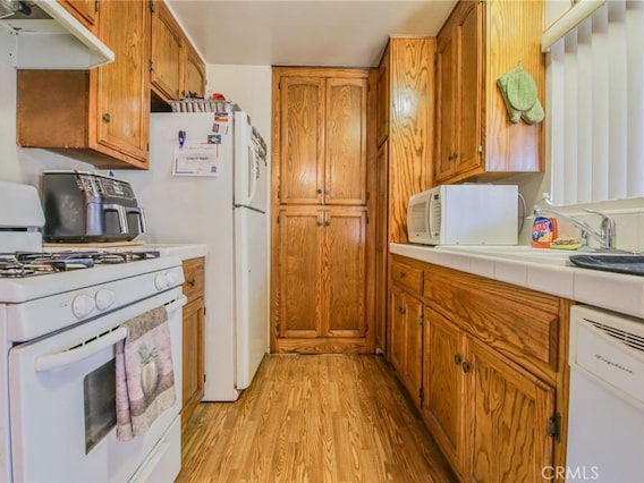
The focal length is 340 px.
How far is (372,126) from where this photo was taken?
2773 mm

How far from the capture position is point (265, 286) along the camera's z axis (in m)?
2.59

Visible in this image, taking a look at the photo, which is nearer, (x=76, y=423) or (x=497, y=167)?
(x=76, y=423)

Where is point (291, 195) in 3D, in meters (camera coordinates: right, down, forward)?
(-0.25, -0.38, 2.76)

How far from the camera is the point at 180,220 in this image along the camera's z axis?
1.91 m

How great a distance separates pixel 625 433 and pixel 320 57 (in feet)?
9.00

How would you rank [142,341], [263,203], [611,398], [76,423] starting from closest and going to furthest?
[611,398], [76,423], [142,341], [263,203]

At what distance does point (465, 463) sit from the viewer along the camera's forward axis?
115 centimetres

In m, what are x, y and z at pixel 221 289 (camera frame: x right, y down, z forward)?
(-0.58, 0.28, 1.95)

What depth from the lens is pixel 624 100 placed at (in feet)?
4.20

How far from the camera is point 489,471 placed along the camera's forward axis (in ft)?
3.29

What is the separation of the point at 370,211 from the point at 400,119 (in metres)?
0.76

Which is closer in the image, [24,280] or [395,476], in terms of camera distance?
[24,280]

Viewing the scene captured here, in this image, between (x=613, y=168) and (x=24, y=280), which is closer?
(x=24, y=280)

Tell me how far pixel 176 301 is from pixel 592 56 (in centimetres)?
199

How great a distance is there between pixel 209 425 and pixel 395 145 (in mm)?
2029

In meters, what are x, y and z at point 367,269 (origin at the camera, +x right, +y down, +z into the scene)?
(0.38, 0.23, 2.76)

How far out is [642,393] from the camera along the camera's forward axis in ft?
1.65

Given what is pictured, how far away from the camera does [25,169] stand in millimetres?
1366

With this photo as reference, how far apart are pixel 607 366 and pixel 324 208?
2274 millimetres

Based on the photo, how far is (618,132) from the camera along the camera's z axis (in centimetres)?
130

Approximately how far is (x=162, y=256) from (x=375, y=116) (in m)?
2.11

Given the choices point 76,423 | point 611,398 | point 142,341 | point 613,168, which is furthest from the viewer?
point 613,168
